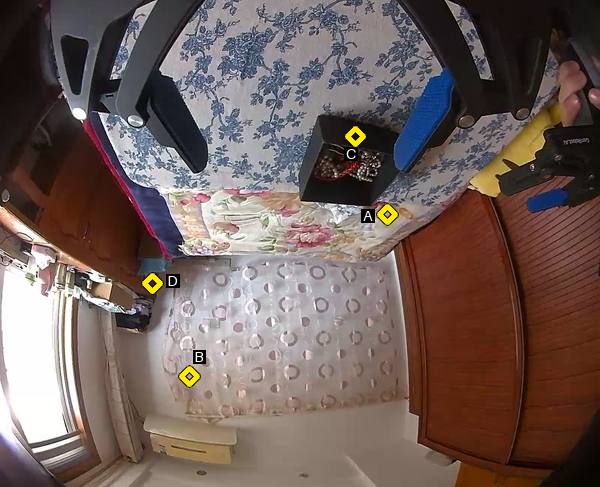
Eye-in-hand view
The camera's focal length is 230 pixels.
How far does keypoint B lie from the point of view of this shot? The z-distance from the camera to keypoint B is 161.6 centimetres.
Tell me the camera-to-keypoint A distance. Keypoint A appears at a camera distance of 106.5 centimetres.
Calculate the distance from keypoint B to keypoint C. Measured in 3D, the distance from keypoint B to keypoint C is 223.1 centimetres.
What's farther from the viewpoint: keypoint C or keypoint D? Checking keypoint C against keypoint D, the farther from the camera turns out to be keypoint D.
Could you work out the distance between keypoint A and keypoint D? The distance separating keypoint A and keypoint D is roughly 203.1 centimetres.
